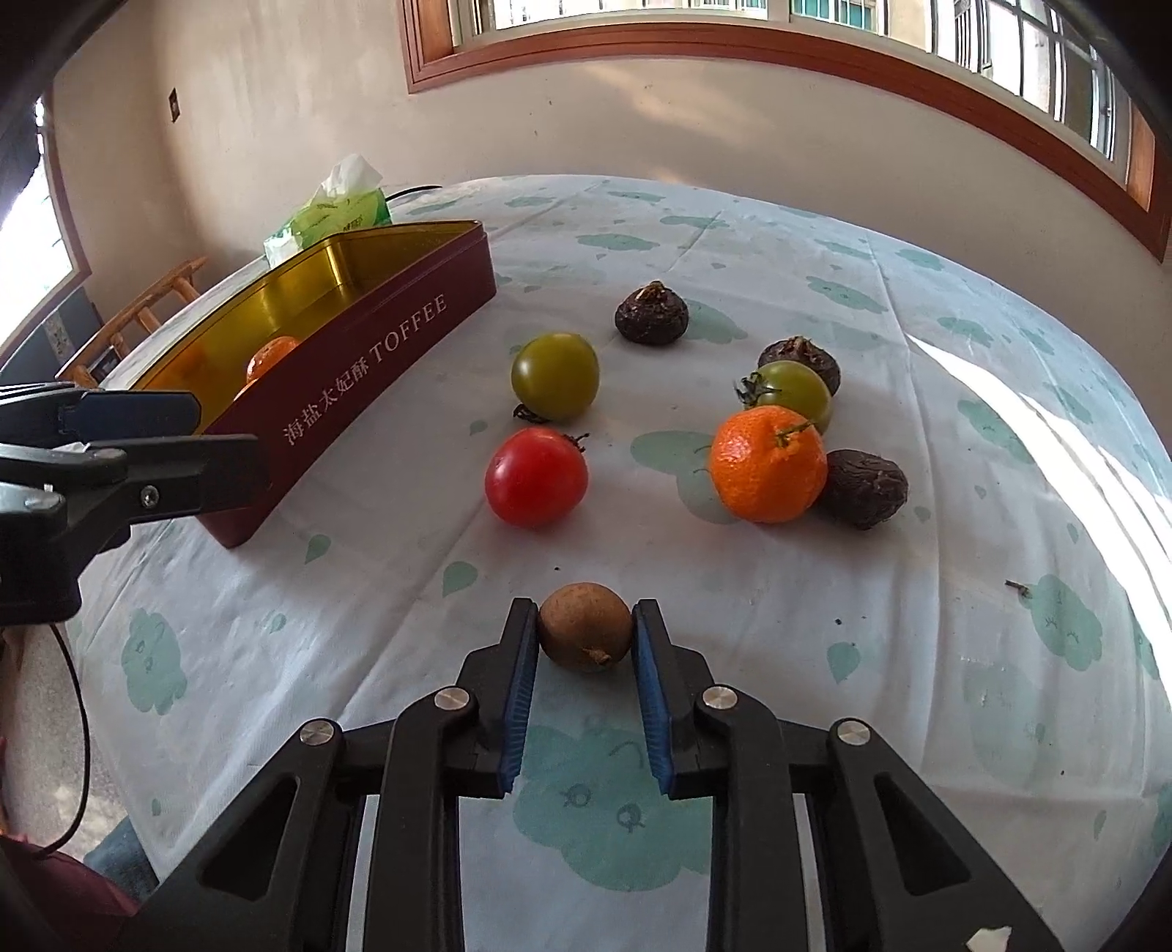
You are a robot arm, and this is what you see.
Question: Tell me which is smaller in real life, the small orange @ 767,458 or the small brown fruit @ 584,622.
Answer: the small brown fruit

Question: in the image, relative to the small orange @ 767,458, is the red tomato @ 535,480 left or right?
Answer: left

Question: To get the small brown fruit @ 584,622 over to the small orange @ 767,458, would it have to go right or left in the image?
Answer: right

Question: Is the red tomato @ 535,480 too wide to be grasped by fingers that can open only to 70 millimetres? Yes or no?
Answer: no

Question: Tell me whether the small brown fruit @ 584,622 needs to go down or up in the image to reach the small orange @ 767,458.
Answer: up

